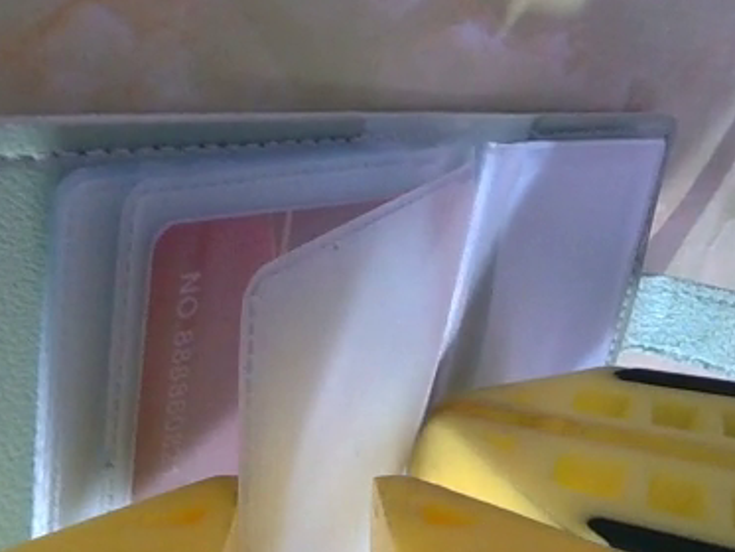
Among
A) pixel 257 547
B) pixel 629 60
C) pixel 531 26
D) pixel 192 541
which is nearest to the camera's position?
pixel 192 541

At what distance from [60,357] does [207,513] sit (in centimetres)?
2.4

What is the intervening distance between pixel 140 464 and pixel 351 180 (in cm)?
4.7

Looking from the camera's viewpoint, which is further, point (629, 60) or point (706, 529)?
point (629, 60)

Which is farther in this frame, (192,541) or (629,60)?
(629,60)

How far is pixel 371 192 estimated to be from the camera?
11.3 cm

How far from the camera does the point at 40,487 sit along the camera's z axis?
0.090 m

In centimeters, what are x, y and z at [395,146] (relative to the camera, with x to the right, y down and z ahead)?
(0.4, -1.9, 11.5)

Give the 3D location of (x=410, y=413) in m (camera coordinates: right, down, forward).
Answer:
(0.007, 0.022, 0.131)

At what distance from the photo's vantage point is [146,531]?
0.076m

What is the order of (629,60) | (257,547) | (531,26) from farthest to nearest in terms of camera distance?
(629,60) → (531,26) → (257,547)

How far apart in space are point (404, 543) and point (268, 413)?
2.2cm

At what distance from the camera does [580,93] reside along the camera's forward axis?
154 mm

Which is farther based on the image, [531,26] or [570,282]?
[570,282]

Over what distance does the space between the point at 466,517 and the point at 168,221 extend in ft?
0.148

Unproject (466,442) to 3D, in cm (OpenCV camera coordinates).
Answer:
(1.5, 2.6, 12.7)

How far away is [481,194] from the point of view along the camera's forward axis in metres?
0.132

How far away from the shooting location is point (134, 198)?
0.083 meters

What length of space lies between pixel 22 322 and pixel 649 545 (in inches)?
3.20

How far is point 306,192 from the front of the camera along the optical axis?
0.103 metres

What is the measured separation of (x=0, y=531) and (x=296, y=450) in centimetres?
3.6

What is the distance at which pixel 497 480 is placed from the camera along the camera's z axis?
0.119 metres

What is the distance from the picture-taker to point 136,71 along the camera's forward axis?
83 millimetres
